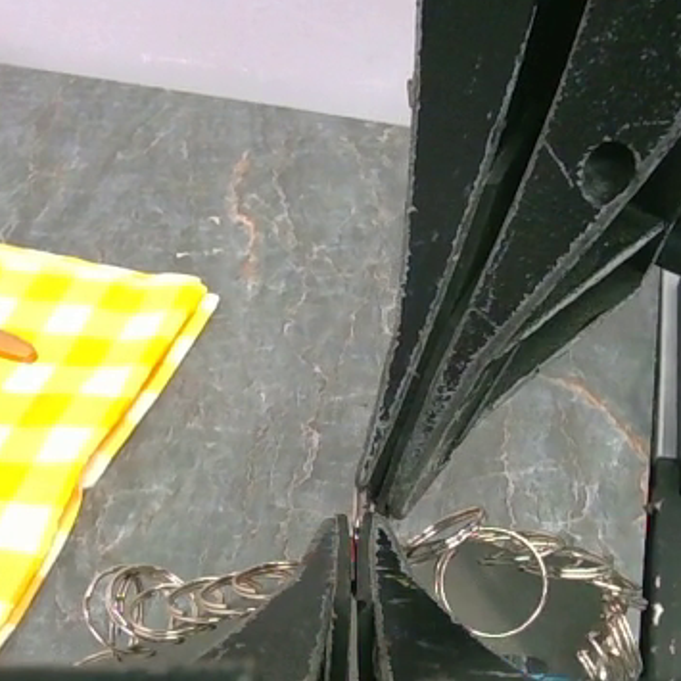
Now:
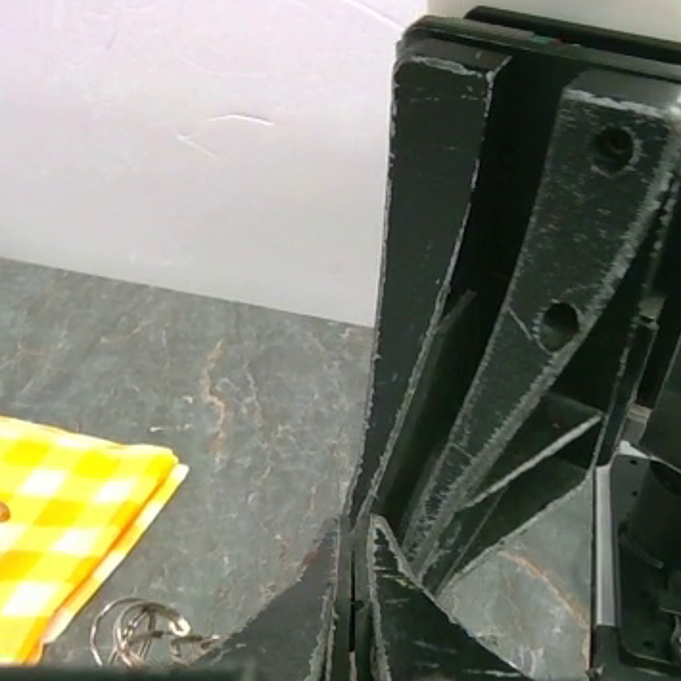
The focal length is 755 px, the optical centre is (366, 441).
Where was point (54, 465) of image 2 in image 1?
[78, 299]
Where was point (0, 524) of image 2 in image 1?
[28, 365]
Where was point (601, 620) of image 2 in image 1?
[662, 452]
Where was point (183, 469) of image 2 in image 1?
[213, 298]
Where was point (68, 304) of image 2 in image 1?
[78, 115]
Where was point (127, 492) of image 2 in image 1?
[156, 326]
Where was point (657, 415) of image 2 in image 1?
out of view
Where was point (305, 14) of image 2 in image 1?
out of view
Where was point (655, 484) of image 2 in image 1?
out of view
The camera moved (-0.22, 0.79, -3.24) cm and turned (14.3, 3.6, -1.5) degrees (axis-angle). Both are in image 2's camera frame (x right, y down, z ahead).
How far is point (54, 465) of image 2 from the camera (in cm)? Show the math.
Match in image 1: (78, 299)
Lens distortion: small
With the camera's turn undone = (78, 299) rotated by (-14.3, -3.6, 1.5) degrees = (29, 480)
Parallax in x = 29 - 54 = -25 px
Pixels from centre = 29 - 366 = -337 px
Depth = (focal length * move right - pixels from centre * move ahead) / parallax = (755 * (-0.22) - (-337) * (-3.24)) / (-25) = (-166.1 - 1091.88) / (-25) = -1257.98 / (-25) = 50.3 cm
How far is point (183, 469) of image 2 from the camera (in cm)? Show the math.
Match in image 1: (213, 298)
Lens distortion: small
With the camera's turn undone = (213, 298) rotated by (-14.3, -3.6, 1.5) degrees = (167, 483)
Parallax in x = 167 - 183 = -16 px
Pixels from centre = 167 - 366 = -199 px
Depth = (focal length * move right - pixels from centre * move ahead) / parallax = (755 * (-0.22) - (-199) * (-3.24)) / (-16) = (-166.1 - 644.76) / (-16) = -810.86 / (-16) = 50.7 cm
